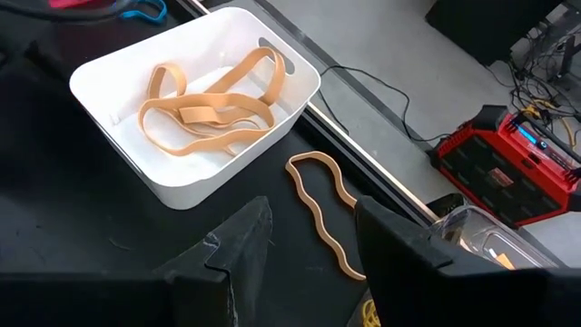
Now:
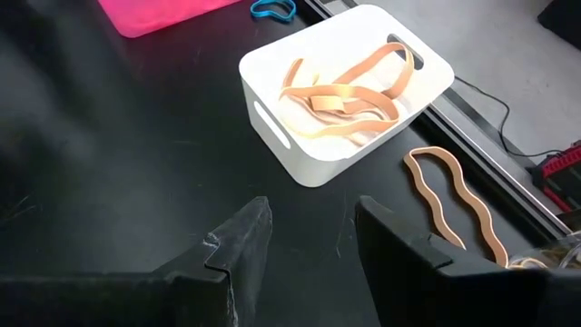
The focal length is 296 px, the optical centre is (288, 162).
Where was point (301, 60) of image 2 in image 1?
[162, 68]
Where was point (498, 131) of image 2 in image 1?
[402, 120]
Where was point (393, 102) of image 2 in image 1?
[270, 108]
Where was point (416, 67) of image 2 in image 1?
[288, 72]
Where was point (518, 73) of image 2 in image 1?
[414, 66]
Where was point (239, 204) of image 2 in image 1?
[94, 241]
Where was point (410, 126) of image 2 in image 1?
[293, 130]
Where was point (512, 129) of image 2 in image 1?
[413, 117]
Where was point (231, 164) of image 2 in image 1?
[85, 194]
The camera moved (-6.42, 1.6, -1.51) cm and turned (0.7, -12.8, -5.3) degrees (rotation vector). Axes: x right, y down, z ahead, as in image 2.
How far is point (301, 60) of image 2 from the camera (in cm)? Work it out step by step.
Match in image 1: (162, 68)
Lens distortion: small
With the camera's turn undone = (162, 68) rotated by (-0.7, 12.8, 5.3) degrees = (243, 70)
Parallax in x = 243 - 301 = -58 px
Pixels from centre = 243 - 288 = -45 px
Depth = (focal length · move right - pixels from centre · move ahead) / parallax = (296 · (-6.42) - (-45) · (-1.51)) / (-58) = (-1900.32 - 67.95) / (-58) = -1968.27 / (-58) = 33.9 cm
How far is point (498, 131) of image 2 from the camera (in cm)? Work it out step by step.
Match in image 1: (402, 120)
Lens distortion: small
With the camera's turn undone = (402, 120) rotated by (-0.7, 12.8, 5.3) degrees = (490, 134)
Parallax in x = 490 - 498 = -8 px, too small to triangulate
Estimated depth ≈ 150.5 cm
